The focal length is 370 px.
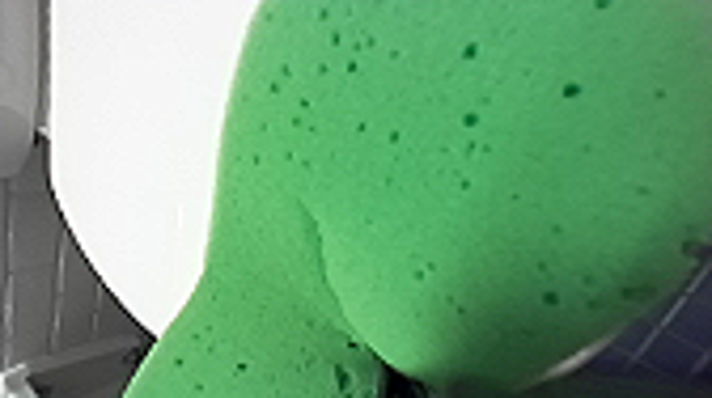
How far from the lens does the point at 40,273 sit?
2.354 ft

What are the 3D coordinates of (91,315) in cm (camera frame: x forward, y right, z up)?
(84.7, -58.6, -26.1)

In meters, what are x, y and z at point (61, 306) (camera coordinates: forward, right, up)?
(0.782, -0.605, -0.223)

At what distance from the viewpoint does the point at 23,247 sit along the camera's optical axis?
0.673 metres

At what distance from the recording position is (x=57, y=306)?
0.775 m

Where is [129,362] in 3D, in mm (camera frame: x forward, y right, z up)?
(960, -565, -417)

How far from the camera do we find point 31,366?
775 millimetres

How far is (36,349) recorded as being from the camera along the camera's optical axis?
779mm

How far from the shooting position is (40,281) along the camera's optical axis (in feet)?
2.376

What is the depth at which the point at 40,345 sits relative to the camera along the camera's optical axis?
78.3 cm

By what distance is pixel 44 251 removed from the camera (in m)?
0.706

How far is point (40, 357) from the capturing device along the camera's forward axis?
0.795m

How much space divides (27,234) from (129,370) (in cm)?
48.9
